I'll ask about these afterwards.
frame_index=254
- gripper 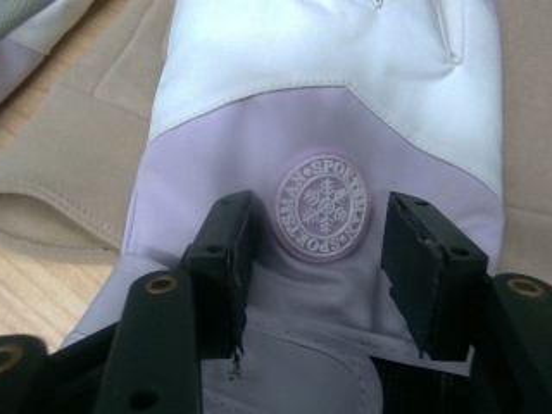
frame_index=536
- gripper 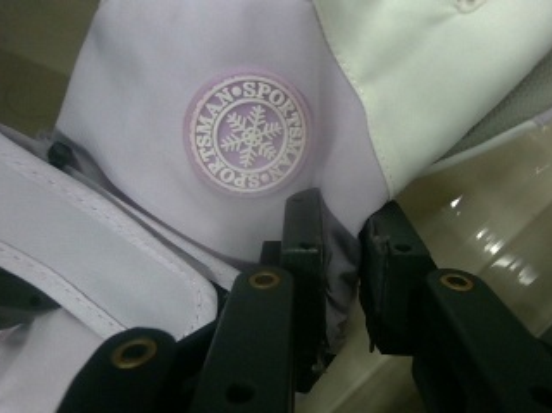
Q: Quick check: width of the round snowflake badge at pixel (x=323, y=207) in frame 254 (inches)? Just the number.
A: 0.9
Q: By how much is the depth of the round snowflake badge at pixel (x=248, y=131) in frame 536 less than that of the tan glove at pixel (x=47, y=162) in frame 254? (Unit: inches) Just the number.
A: 1.8
